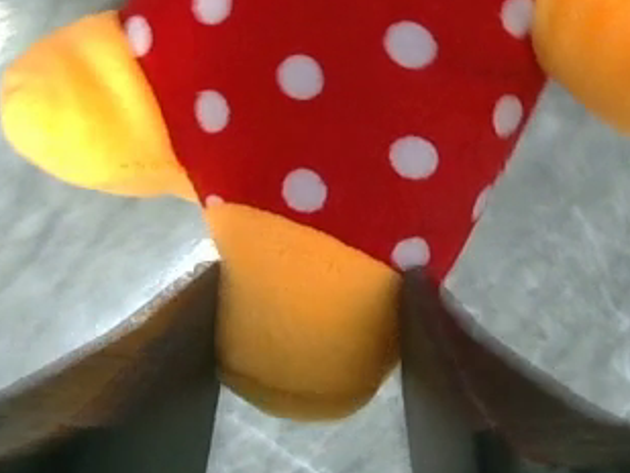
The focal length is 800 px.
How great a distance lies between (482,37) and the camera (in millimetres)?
137

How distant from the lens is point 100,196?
210 mm

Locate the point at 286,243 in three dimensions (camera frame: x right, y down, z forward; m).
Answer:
(-0.005, 0.001, 0.141)

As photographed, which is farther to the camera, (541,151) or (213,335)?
(541,151)

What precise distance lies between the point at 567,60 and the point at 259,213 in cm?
6.1

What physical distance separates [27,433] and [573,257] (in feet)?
0.61

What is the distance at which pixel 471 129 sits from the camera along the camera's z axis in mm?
141

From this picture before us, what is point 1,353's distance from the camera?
22.4 centimetres

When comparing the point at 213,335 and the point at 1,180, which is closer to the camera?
the point at 213,335

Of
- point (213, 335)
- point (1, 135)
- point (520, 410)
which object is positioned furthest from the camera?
point (1, 135)

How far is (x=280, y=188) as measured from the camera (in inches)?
5.49

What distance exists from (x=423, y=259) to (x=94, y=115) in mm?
67

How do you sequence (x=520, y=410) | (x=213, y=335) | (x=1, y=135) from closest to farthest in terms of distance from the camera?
(x=520, y=410) < (x=213, y=335) < (x=1, y=135)

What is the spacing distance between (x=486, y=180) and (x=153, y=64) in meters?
0.07

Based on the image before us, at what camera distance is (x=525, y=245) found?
0.23 m

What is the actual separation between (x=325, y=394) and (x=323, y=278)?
0.85 inches

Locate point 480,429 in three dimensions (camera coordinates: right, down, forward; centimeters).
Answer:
(1.5, 1.8, 7.5)

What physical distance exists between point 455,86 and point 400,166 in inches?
0.67

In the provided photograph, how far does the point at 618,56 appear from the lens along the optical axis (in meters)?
0.13

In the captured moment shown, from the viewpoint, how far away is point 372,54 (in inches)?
5.32

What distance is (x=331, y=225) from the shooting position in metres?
0.14

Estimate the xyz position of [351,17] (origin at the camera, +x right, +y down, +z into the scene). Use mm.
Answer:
(6, -38, 135)

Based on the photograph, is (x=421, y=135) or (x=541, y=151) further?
(x=541, y=151)
